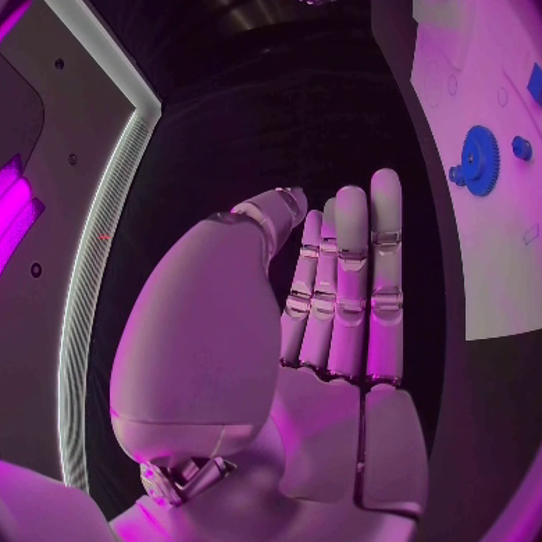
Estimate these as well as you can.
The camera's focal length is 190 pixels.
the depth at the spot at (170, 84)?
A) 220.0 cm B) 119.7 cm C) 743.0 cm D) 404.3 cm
B) 119.7 cm
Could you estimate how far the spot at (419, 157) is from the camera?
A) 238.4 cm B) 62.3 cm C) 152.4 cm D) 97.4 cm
B) 62.3 cm
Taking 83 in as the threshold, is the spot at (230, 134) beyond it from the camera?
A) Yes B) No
B) No
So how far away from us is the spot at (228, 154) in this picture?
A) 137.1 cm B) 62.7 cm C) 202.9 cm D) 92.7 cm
D) 92.7 cm
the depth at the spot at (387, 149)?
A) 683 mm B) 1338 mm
A) 683 mm
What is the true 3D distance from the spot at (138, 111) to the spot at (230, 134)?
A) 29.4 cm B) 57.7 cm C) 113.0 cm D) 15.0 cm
C) 113.0 cm
